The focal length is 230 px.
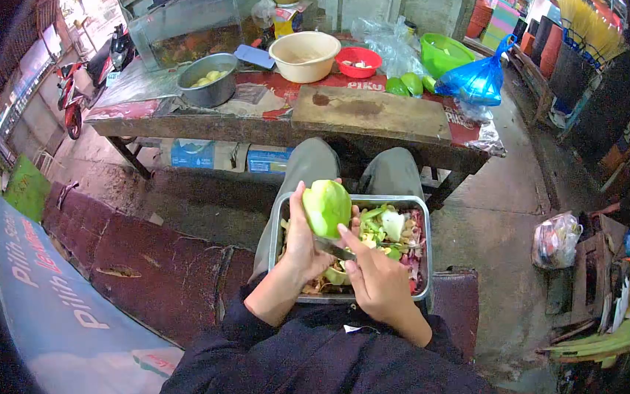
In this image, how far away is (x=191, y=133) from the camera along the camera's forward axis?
72.5 cm

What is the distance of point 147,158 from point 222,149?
0.828m

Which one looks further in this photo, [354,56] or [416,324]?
[354,56]

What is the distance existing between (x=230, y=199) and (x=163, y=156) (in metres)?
0.589

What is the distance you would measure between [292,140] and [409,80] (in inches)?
16.61

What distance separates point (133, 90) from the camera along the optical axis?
70.5cm

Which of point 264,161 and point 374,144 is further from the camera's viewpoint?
point 264,161

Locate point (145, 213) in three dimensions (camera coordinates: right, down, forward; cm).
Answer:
(-112.1, 12.4, 119.0)

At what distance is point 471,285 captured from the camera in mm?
523

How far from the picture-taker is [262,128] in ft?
2.181

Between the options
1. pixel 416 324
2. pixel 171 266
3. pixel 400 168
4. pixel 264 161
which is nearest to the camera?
pixel 416 324

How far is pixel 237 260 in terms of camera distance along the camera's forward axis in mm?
636

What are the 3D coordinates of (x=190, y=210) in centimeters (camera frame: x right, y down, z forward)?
(-67.6, 7.8, 109.9)

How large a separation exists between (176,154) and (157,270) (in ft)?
2.444

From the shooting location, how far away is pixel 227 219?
40.41 inches

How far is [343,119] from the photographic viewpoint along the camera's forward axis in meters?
0.530

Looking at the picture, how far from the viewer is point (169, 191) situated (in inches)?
46.67

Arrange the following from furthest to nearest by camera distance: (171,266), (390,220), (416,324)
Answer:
(171,266) > (390,220) > (416,324)

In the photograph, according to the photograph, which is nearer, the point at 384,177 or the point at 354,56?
the point at 384,177

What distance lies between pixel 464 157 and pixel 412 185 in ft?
0.824

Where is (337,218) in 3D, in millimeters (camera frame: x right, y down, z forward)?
(31, 30, 312)

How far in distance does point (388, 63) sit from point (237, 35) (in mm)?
580

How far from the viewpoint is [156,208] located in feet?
3.911
